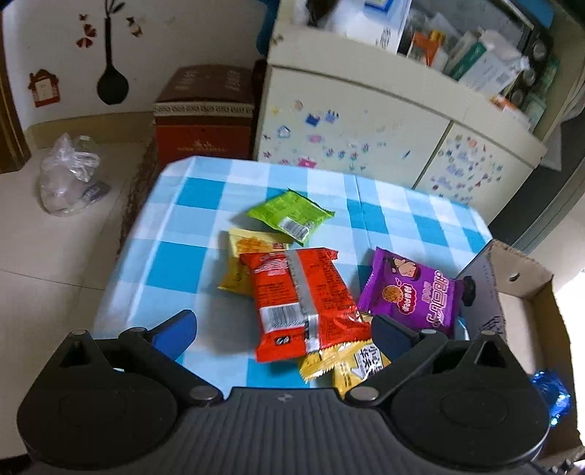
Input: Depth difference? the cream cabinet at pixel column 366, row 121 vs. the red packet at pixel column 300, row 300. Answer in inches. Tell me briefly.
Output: About 4.9 inches further away.
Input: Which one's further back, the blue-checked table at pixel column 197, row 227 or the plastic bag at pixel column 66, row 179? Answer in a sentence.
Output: It would be the plastic bag.
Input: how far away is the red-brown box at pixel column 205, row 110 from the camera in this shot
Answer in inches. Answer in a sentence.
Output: The red-brown box at pixel column 205, row 110 sits about 18.7 inches away.
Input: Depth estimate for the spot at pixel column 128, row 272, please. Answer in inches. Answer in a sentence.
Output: The camera is 9.6 inches from the spot at pixel column 128, row 272.
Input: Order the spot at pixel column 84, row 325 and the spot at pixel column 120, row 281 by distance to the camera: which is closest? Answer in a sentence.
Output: The spot at pixel column 120, row 281 is nearer the lens.
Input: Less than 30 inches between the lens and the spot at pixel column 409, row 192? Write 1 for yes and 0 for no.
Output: 1
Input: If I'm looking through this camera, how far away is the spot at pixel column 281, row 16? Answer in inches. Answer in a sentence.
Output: The spot at pixel column 281, row 16 sits about 8.9 inches away.
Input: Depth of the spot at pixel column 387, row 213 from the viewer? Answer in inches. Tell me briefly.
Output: Around 14.4 inches.
